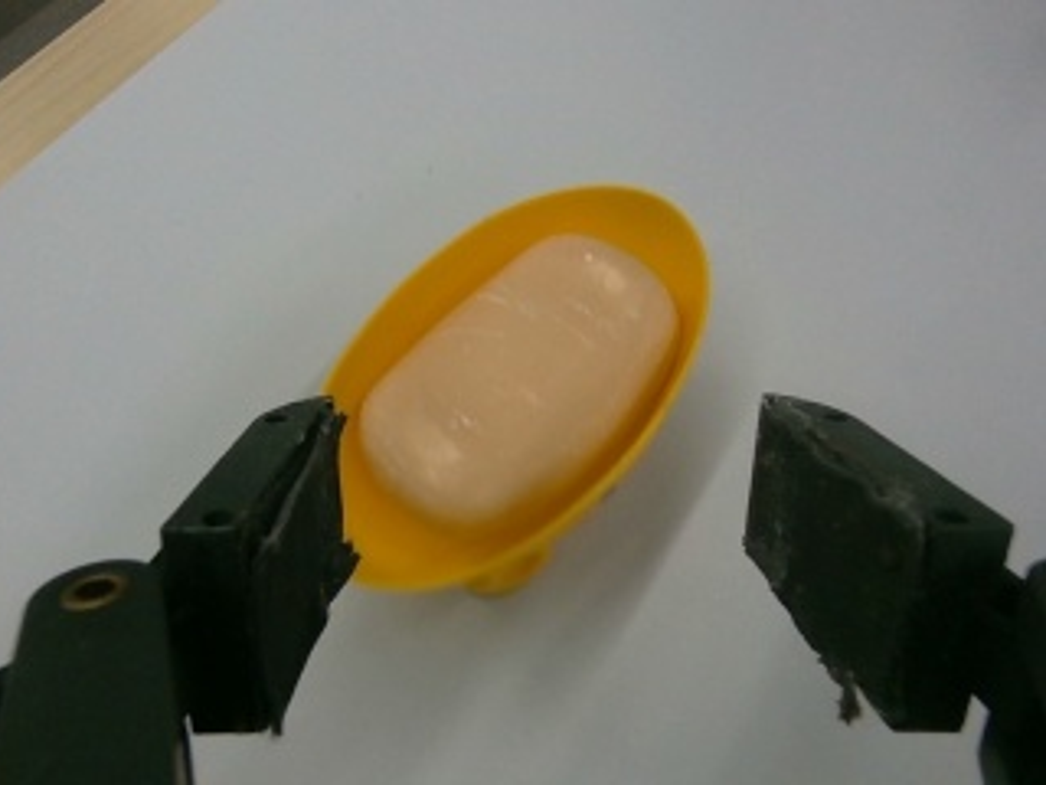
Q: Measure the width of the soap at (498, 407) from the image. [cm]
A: 5.7cm
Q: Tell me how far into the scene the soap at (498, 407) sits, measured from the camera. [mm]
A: 186mm
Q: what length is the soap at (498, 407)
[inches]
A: 3.6in
